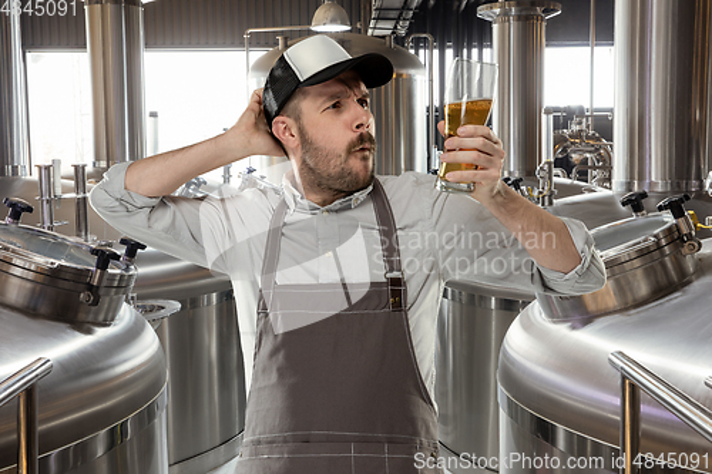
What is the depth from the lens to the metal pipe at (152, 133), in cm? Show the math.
Edges: (153, 110), (153, 155)
True size across the line of sight ≈ 35.3 cm
Size in pixels = 155 - 110 = 45 px
Focal length ≈ 680 px
Distance from the camera = focal length × true size / size in pixels = 680 × 35.3 / 45 = 533.4 cm
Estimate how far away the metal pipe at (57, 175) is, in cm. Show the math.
Edges: (56, 158), (57, 197)
True size across the line of sight ≈ 17.8 cm
Size in pixels = √((57 - 56)² + (197 - 158)²) = 39 px
Distance from the camera = focal length × true size / size in pixels = 680 × 17.8 / 39 = 310.4 cm
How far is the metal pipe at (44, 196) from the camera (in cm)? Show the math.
Edges: (44, 164), (48, 229)
True size across the line of sight ≈ 25.4 cm
Size in pixels = √((48 - 44)² + (229 - 164)²) = 65 px
Distance from the camera = focal length × true size / size in pixels = 680 × 25.4 / 65 = 265.7 cm
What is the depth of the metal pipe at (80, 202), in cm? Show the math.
Edges: (79, 163), (82, 238)
True size across the line of sight ≈ 31.2 cm
Size in pixels = √((82 - 79)² + (238 - 163)²) = 75 px
Distance from the camera = focal length × true size / size in pixels = 680 × 31.2 / 75 = 282.9 cm
